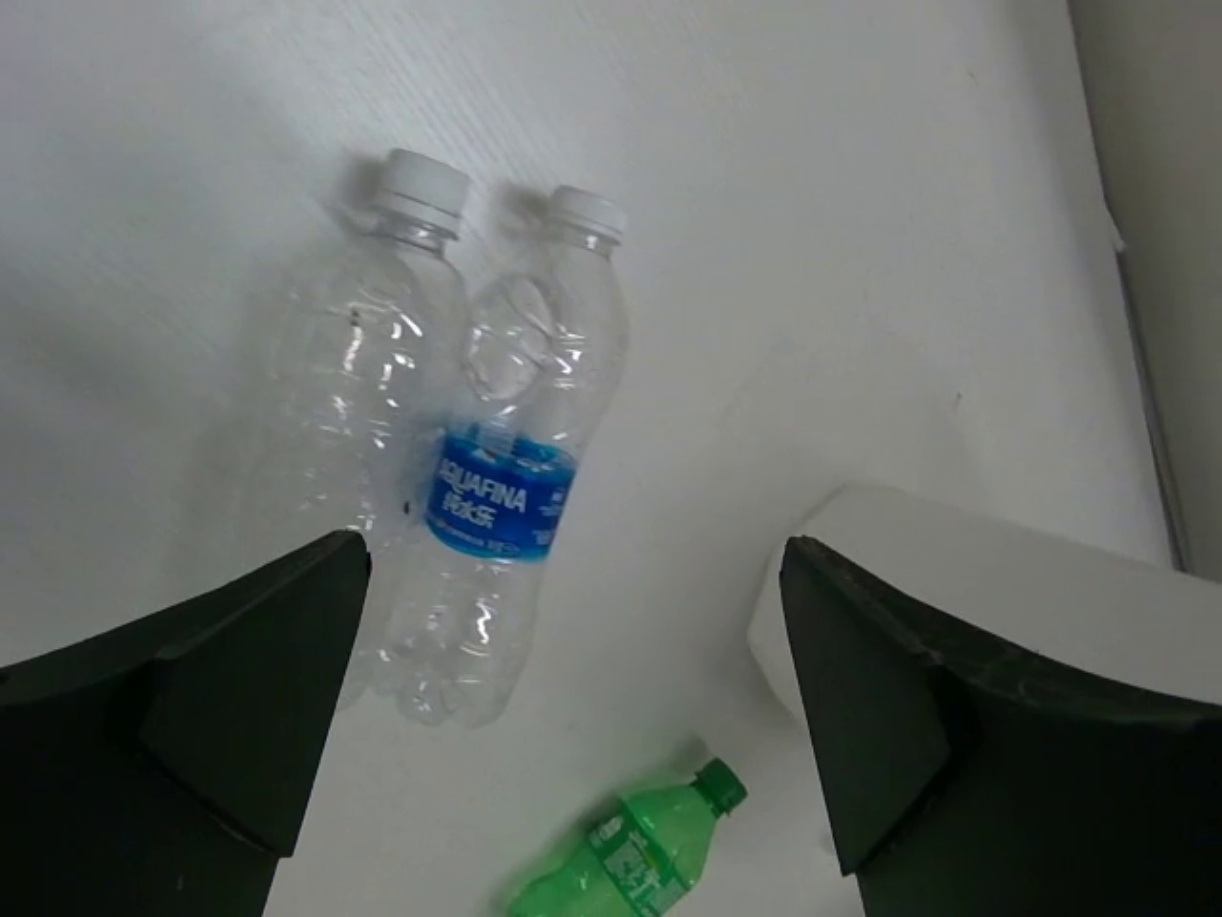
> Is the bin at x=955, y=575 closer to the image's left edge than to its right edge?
No
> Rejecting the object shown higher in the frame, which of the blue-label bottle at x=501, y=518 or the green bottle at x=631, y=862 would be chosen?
The green bottle
